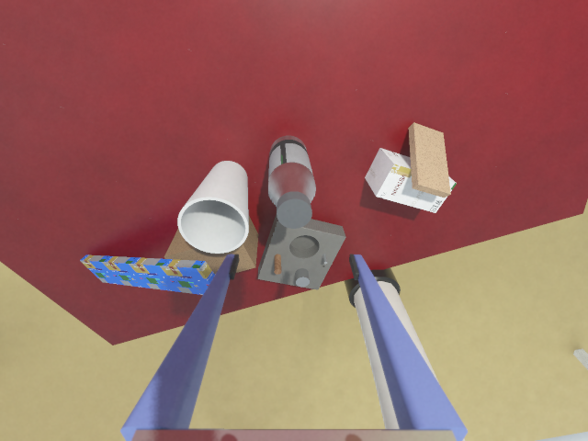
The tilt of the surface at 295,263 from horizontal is 0 degrees.
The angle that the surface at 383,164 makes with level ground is 90 degrees.
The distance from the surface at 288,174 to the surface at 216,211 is 5 inches.
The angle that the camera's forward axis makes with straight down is 35 degrees.
